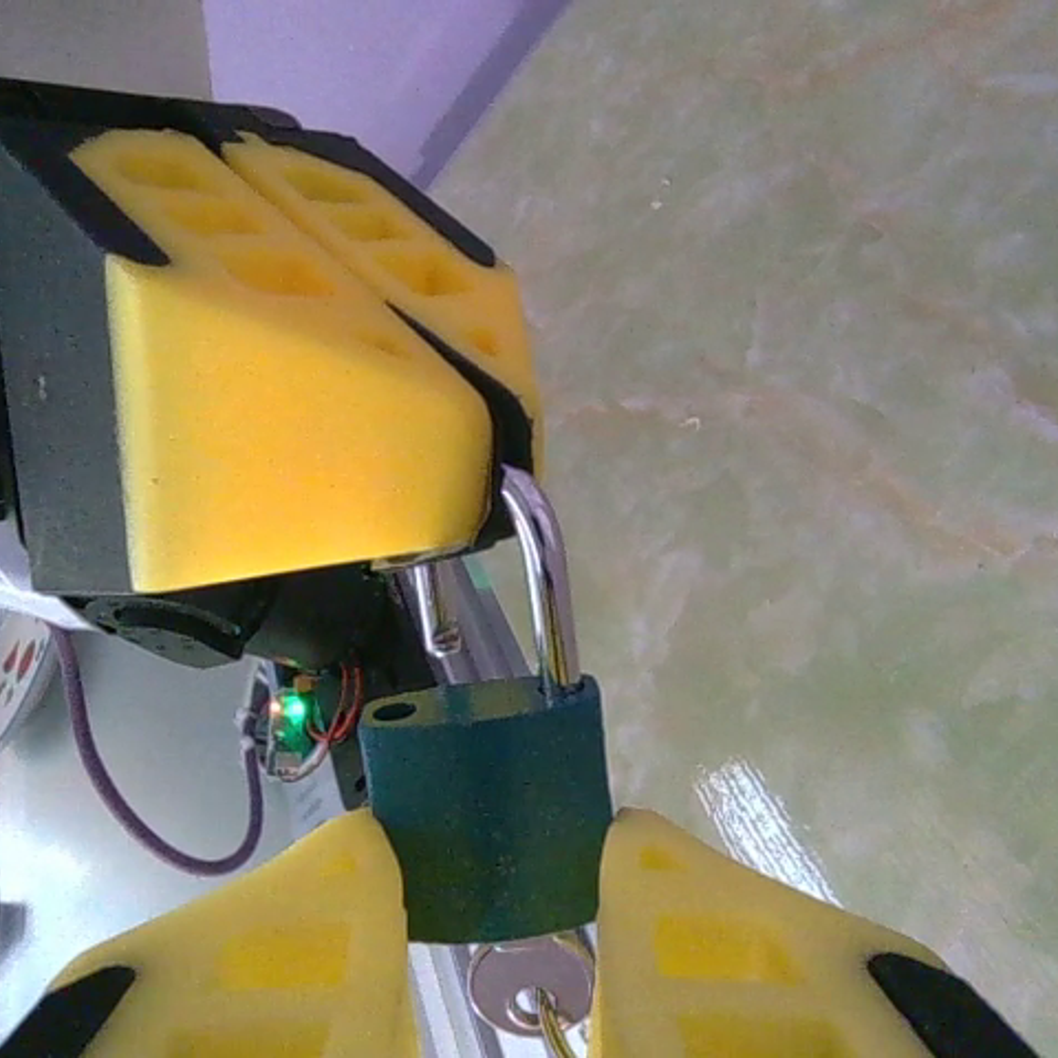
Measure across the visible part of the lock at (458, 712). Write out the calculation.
Actual size ≈ 2.4 cm
Edges: (360, 729), (597, 689)
Size in pixels = √((597 − 360)² + (729 − 689)²) = 240 px
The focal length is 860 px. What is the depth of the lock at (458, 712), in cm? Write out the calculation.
Distance = focal length × actual size ÷ size in pixels = 860 × 2.4 ÷ 240 = 8.6 cm
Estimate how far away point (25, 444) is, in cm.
10.1
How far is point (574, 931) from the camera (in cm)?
9.1
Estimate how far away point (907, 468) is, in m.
0.270
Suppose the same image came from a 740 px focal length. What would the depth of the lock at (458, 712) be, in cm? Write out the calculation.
Distance = focal length × actual size ÷ size in pixels = 740 × 2.4 ÷ 240 = 7.4 cm
